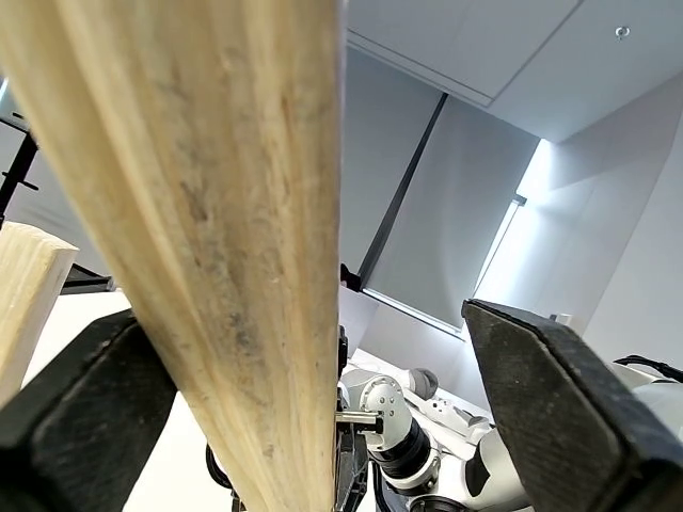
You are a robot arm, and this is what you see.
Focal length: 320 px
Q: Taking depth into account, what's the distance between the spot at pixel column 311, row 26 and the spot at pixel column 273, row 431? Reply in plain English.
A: Between the spot at pixel column 311, row 26 and the spot at pixel column 273, row 431, the distance is 85 millimeters.
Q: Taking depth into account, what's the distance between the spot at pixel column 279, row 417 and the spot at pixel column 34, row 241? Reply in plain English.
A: Between the spot at pixel column 279, row 417 and the spot at pixel column 34, row 241, the distance is 195 millimeters.
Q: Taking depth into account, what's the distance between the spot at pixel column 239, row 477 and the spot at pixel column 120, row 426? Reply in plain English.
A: Between the spot at pixel column 239, row 477 and the spot at pixel column 120, row 426, the distance is 55 millimeters.
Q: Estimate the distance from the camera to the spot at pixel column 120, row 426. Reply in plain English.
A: The spot at pixel column 120, row 426 sits 61 millimeters from the camera.
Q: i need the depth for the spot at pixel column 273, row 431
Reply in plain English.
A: The spot at pixel column 273, row 431 sits 85 millimeters from the camera.
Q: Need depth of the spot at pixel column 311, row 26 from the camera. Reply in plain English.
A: The range from the camera to the spot at pixel column 311, row 26 is 38 millimeters.
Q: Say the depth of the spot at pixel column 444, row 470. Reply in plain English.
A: The distance between the lens and the spot at pixel column 444, row 470 is 358 millimeters.
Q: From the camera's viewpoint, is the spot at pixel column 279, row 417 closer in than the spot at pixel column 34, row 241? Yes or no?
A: Yes.
